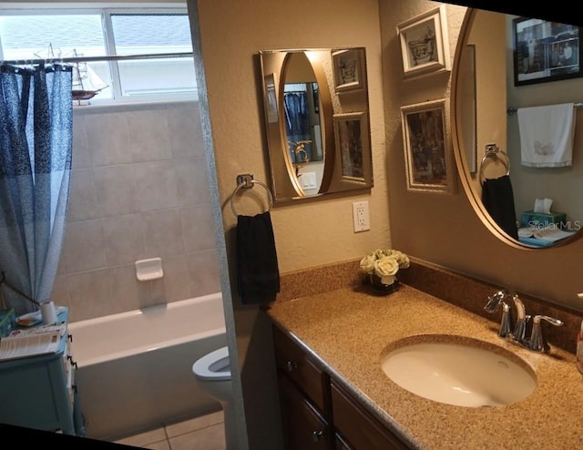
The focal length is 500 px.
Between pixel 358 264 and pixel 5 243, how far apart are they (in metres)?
1.89

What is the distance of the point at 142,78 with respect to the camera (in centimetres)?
351

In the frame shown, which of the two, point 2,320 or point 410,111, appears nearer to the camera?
point 410,111

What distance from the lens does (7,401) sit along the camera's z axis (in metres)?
2.11

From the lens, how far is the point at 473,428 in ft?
3.25

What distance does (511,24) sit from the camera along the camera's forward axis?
1286mm

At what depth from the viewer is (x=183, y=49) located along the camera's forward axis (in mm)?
3576

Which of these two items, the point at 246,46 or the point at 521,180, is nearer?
the point at 521,180

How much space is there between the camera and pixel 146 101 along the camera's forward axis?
11.3 feet

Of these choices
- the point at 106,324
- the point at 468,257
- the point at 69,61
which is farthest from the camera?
the point at 106,324

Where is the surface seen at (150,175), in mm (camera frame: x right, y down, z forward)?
(-980, -346, 3449)

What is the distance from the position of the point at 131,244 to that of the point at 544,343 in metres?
2.81

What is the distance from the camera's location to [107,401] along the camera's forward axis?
2.75m

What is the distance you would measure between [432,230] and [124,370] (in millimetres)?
1919

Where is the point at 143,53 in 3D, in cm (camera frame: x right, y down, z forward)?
(-104, -120, 347)

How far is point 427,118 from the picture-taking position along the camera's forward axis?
1.67m

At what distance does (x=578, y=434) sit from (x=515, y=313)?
1.59 feet

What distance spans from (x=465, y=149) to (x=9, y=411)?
82.5 inches

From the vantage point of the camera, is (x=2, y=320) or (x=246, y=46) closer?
(x=246, y=46)

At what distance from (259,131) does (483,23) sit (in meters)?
0.78

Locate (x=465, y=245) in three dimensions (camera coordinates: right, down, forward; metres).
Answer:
(0.57, 0.07, 1.62)

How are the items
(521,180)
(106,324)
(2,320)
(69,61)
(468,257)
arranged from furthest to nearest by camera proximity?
(106,324)
(69,61)
(2,320)
(468,257)
(521,180)

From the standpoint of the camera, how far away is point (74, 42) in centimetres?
331
